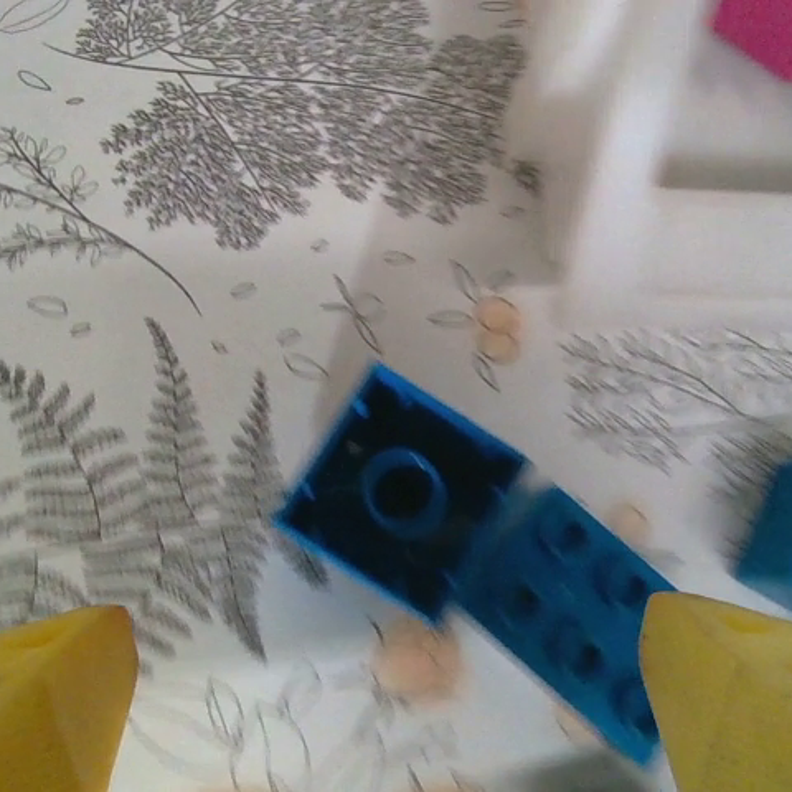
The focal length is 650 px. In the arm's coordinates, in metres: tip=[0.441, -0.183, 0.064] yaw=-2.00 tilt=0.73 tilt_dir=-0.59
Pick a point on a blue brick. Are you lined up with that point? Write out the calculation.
Blue brick: pixel (403, 495)
Going straight down, the gripper lands at: (356, 613)
Offset right in the image ≈ 0.004 m
Offset up in the image ≈ 0.020 m
Image right, in the arm's axes = (cos(yaw), sin(yaw)) = (cos(-2.00), sin(-2.00)) = (-0.416, -0.909)
Image up, in the arm's axes = (-sin(yaw), cos(yaw)) = (0.909, -0.416)
Move = offset right × image right + offset up × image up = 0.004 × (-0.416, -0.909) + 0.020 × (0.909, -0.416) = (0.017, -0.012) m
Goal = tip + move = (0.441, -0.183) + (0.017, -0.012) = (0.458, -0.195) m
Distance to move = √(0.017² + (-0.012)²) = 0.021 m
Lined up (within 0.02 m)? 0.021 ≥ 0.02, so no
